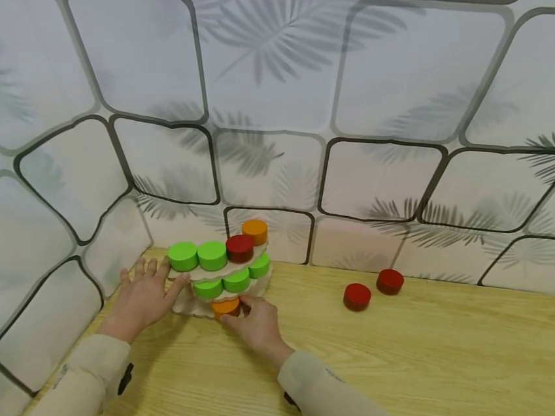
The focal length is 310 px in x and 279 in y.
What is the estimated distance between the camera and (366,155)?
519mm

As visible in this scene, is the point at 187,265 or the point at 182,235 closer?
the point at 187,265

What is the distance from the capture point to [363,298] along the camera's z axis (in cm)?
65.2

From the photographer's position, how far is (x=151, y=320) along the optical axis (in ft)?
1.64

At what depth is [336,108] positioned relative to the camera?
18.29 inches

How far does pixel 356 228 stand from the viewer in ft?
2.12

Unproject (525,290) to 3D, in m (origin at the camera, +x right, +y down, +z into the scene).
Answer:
(0.560, 0.207, 0.706)

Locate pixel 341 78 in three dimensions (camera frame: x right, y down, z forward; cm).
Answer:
(8.9, -20.1, 43.4)

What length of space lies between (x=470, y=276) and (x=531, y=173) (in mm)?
313

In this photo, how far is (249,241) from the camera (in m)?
0.62

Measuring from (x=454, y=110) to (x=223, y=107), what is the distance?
342 millimetres

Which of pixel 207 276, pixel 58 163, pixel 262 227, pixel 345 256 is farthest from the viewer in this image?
pixel 345 256

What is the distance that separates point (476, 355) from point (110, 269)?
0.73 meters

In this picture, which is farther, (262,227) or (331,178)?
(262,227)

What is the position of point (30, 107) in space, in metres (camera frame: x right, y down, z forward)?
(-0.338, -0.153, 0.429)

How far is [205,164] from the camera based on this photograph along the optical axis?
0.57 meters

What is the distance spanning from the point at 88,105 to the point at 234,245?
357mm

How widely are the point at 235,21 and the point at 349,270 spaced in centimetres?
59.9

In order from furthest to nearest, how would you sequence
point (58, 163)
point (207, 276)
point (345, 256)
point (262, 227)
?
point (345, 256), point (262, 227), point (207, 276), point (58, 163)

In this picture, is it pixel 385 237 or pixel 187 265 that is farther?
pixel 385 237

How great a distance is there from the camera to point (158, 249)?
78.1 cm

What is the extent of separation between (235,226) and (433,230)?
411 mm

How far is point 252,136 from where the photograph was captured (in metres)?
0.52
